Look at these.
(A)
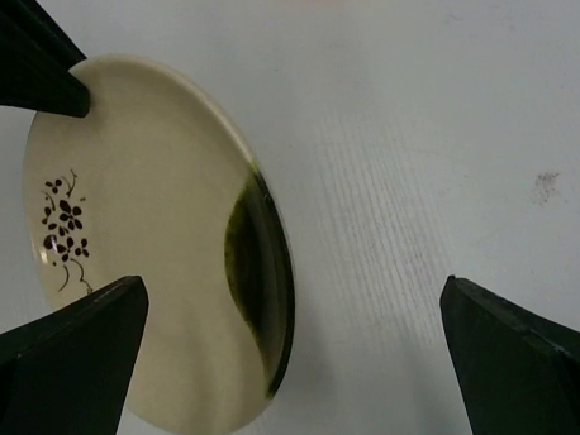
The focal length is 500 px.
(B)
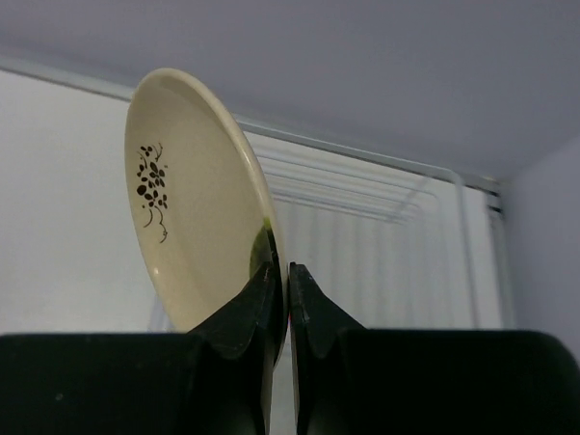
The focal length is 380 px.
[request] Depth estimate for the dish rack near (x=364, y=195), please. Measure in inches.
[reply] Roughly 21.2 in.
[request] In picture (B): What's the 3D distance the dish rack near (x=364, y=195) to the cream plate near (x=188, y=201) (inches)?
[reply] Roughly 14.5 in.
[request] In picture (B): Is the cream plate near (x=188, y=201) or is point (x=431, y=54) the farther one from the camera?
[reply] Point (x=431, y=54).
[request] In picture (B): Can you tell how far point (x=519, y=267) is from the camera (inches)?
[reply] Roughly 22.5 in.
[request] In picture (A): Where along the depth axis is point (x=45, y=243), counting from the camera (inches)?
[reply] Roughly 9.2 in.
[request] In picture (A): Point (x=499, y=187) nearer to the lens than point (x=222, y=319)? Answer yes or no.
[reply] No.
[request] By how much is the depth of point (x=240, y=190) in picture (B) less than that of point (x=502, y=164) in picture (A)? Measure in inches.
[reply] 5.5 in.
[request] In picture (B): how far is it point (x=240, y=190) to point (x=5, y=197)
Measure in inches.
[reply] Roughly 14.9 in.
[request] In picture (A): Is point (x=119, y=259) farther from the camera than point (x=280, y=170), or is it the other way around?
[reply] Point (x=280, y=170).
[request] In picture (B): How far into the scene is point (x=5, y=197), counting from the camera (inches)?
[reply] Roughly 16.2 in.
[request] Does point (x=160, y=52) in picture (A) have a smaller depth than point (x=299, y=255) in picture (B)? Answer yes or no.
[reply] Yes.
